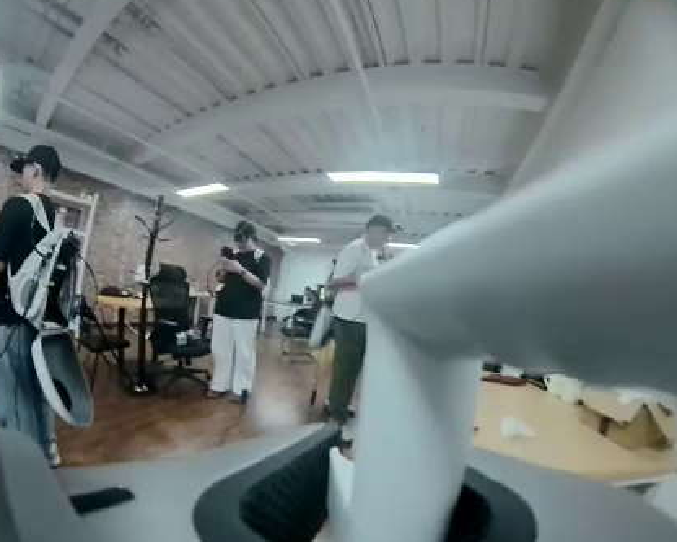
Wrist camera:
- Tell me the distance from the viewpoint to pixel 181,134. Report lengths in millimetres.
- 2714mm
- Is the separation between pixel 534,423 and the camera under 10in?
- no
